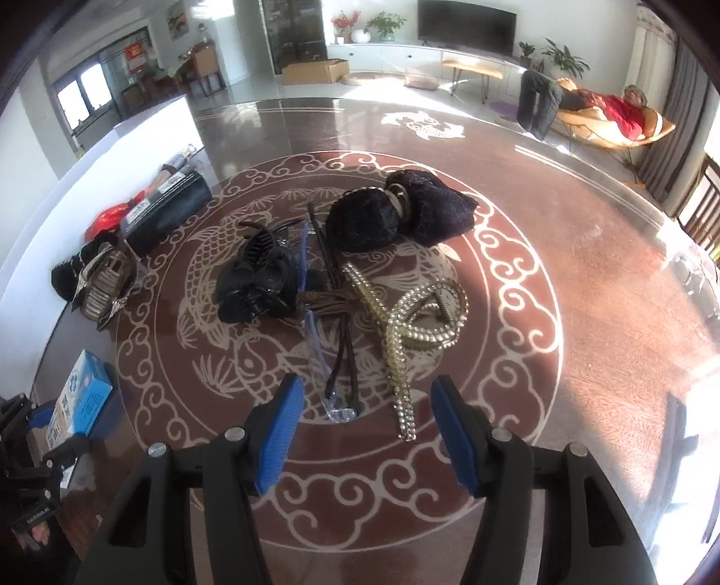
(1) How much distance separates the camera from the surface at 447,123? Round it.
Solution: 31 centimeters
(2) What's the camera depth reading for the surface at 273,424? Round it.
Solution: 8 centimeters
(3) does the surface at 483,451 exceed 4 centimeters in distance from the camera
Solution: Yes
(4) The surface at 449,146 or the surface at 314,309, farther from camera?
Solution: The surface at 449,146
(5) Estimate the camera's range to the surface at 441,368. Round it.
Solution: 15 centimeters
